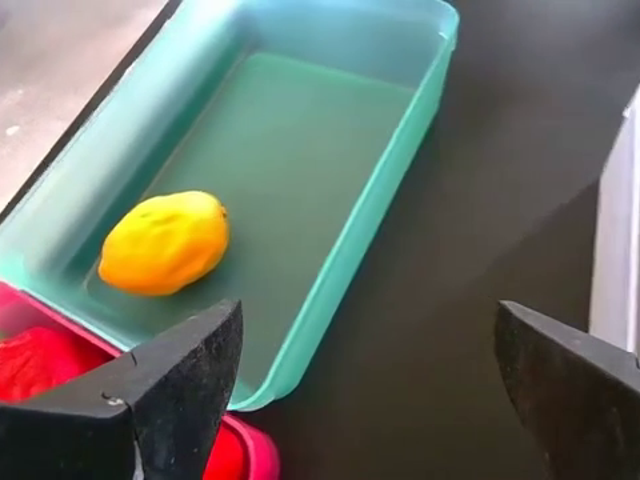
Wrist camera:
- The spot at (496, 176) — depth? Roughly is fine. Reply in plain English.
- Depth: 0.26 m.
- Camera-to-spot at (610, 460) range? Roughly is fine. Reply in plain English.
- 0.07 m, roughly.
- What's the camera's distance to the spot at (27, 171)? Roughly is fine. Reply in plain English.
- 1.52 m.
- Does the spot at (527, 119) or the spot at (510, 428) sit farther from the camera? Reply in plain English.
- Probably the spot at (527, 119).
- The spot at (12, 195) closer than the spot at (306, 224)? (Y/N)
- N.
